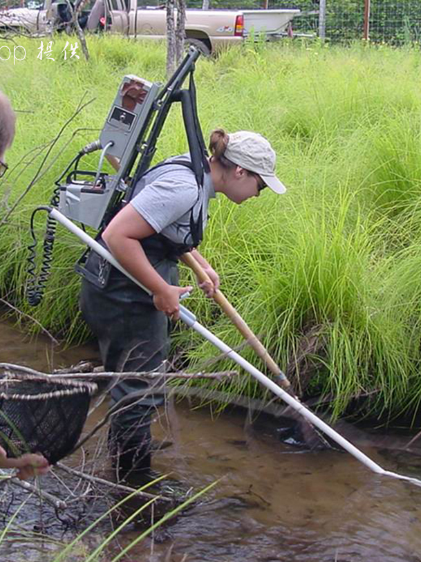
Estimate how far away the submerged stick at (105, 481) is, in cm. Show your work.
Edge pixels: (57, 463), (168, 499)
Real span ~ 39.8 cm
Span in the image = sqrt((168 - 57)**2 + (499 - 463)**2) = 117 px
Focal length ~ 920 px
Depth = focal length * real span / span in the image = 920 * 39.8 / 117 = 313.0 cm
